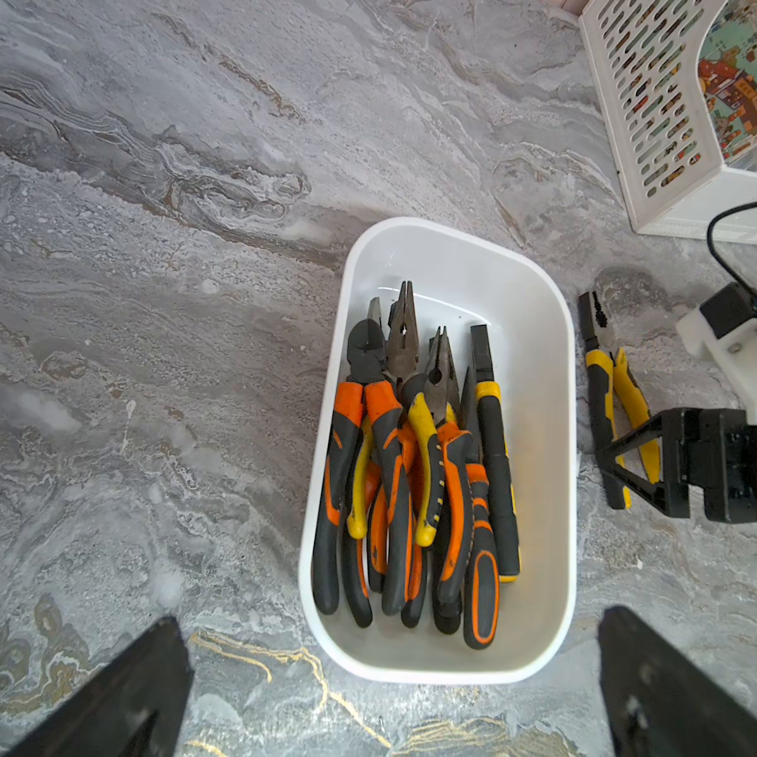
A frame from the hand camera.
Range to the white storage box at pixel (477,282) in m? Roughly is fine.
0.31
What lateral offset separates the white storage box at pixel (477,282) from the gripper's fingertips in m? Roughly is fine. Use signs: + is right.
0.06
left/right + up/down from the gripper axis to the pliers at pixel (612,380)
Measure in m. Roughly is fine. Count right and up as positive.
0.19, -0.07
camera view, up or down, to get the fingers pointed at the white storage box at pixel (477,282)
up
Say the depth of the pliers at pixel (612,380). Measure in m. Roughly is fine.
0.37
